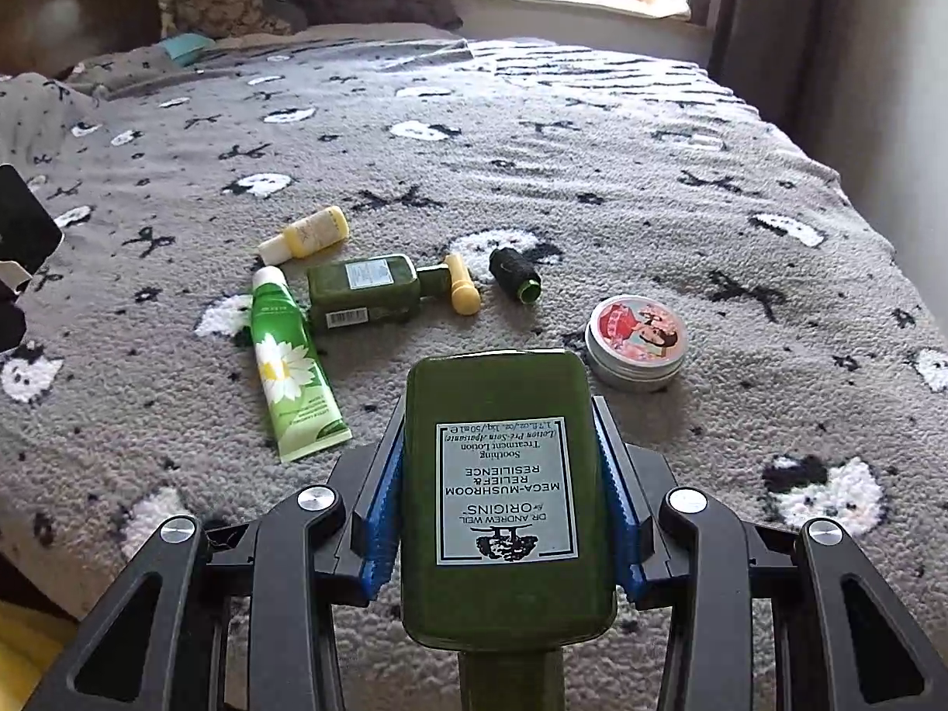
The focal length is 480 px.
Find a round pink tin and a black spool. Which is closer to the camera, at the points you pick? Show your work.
Round pink tin: at (638, 339), depth ≈ 29.0 cm
Black spool: at (516, 273), depth ≈ 34.5 cm
Compare the depths: 29.0 < 34.5
Closer to the camera: round pink tin
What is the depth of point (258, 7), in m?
1.327
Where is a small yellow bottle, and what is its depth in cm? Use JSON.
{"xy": [305, 236], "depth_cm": 38.0}
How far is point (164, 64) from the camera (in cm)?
101.7
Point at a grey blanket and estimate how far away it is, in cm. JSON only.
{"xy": [654, 188], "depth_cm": 51.3}
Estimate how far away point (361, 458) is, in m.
0.093
